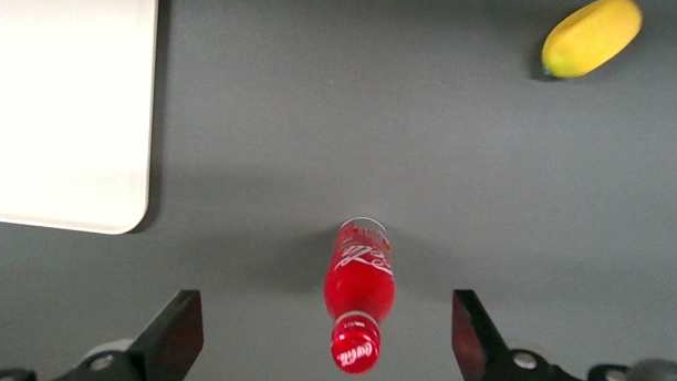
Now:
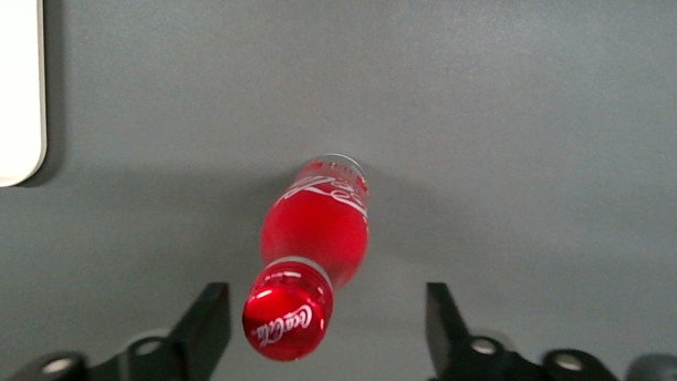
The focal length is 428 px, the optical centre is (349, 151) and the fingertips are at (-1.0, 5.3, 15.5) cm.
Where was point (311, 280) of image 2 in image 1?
[370, 330]
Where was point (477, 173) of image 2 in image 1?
[471, 235]
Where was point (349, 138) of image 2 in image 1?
[374, 206]
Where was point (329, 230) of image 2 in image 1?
[374, 291]
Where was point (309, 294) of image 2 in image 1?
[368, 335]
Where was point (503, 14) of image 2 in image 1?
[491, 119]
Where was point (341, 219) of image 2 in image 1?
[380, 282]
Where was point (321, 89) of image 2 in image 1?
[354, 170]
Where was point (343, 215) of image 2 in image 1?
[381, 278]
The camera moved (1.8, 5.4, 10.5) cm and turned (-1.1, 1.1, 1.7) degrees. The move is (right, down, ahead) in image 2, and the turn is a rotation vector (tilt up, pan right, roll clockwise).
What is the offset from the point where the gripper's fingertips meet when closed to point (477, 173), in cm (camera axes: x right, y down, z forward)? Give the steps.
Same point in image 1: (471, 235)
Lens distortion: small
With the camera's turn undone = (471, 235) rotated by (1.1, -1.1, -1.7) degrees = (464, 223)
Parallax in y = 223 - 173 = 50 px
Pixels from centre = 223 - 151 = 72 px
Depth = (focal length * move down - pixels from centre * move ahead) / parallax = (428 * 5.4 - 72 * 10.5) / 50 = (2311.2 - 756) / 50 = 1555.2 / 50 = 31.1 cm
Right of the camera = (x - centre x) * depth / focal length = (477 - 349) * 31.1 / 428 = 9.3 cm
Down from the camera = (y - centre y) * depth / focal length = (173 - 151) * 31.1 / 428 = 1.6 cm
Offset = (right, down, depth) - fingertips = (9.3, 1.6, 31.1) - (-1.0, 5.3, 15.5) = (10.3, -3.7, 15.6) cm
Would the fingertips close on that exact spot? no
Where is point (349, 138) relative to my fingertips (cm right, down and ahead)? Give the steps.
Same point in image 1: (374, 206)
Lens distortion: small
With the camera's turn undone = (374, 206) rotated by (1.1, -1.1, -1.7) degrees = (367, 197)
Parallax in y = 197 - 138 = 59 px
Pixels from centre = 197 - 151 = 46 px
Depth = (focal length * move down - pixels from centre * move ahead) / parallax = (428 * 5.4 - 46 * 10.5) / 59 = (2311.2 - 483) / 59 = 1828.2 / 59 = 31.0 cm
Right of the camera = (x - centre x) * depth / focal length = (349 - 349) * 31.0 / 428 = 0.0 cm
Down from the camera = (y - centre y) * depth / focal length = (138 - 151) * 31.0 / 428 = -0.9 cm
Offset = (right, down, depth) - fingertips = (0.0, -0.9, 31.0) - (-1.0, 5.3, 15.5) = (1.0, -6.2, 15.5) cm
Would the fingertips close on that exact spot? no
